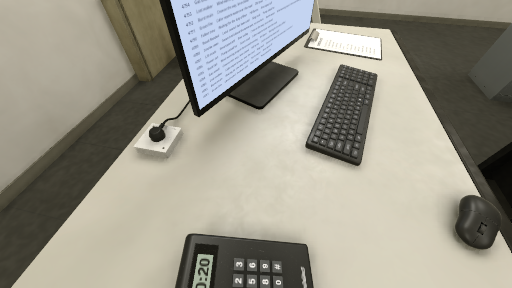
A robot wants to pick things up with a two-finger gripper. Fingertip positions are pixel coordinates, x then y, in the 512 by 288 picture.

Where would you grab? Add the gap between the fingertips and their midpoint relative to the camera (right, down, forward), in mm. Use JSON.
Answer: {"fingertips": [[448, 211], [499, 237]], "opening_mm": 79, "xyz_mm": [413, 152, 389]}

